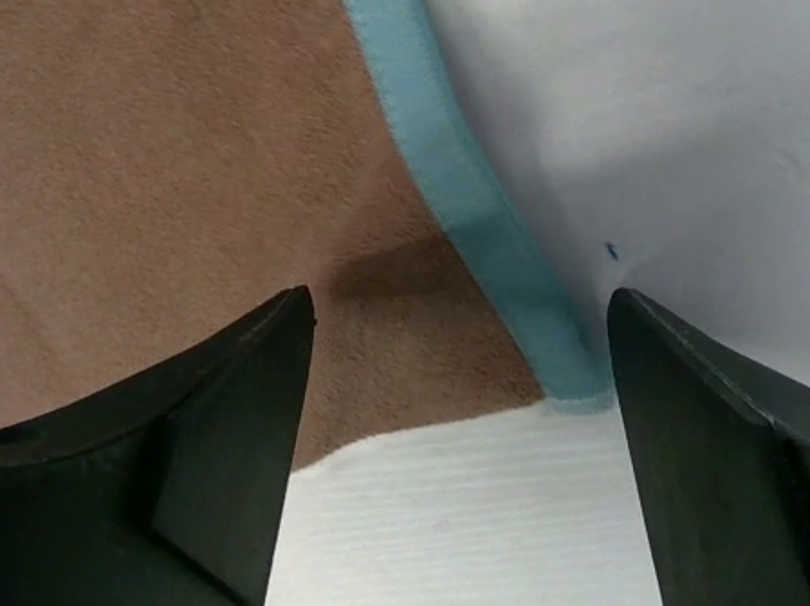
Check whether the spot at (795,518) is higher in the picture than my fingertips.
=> No
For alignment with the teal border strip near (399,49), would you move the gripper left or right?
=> Left
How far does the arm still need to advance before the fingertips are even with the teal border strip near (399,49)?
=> 3.6 cm
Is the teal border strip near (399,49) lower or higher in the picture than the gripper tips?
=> Higher
